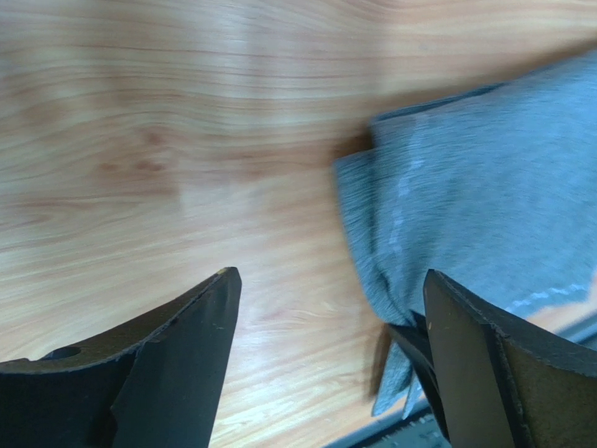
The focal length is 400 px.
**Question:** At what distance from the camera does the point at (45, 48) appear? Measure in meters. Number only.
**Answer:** 0.127

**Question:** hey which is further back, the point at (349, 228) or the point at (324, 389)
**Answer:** point at (324, 389)

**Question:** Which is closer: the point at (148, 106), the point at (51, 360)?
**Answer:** point at (51, 360)

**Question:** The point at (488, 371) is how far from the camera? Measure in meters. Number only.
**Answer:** 0.084

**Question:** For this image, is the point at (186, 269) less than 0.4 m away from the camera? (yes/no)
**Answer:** yes

